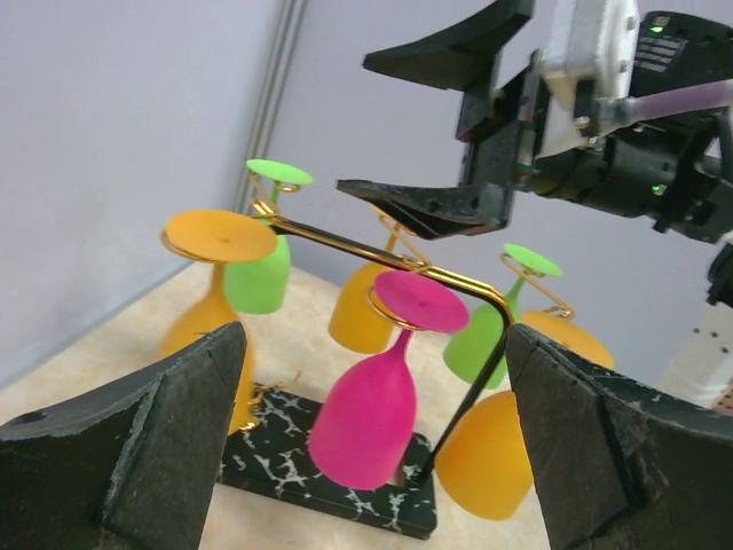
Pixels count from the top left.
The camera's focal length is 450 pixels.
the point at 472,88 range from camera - 31 centimeters.
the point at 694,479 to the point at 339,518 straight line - 49 centimeters.
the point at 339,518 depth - 48 centimeters.
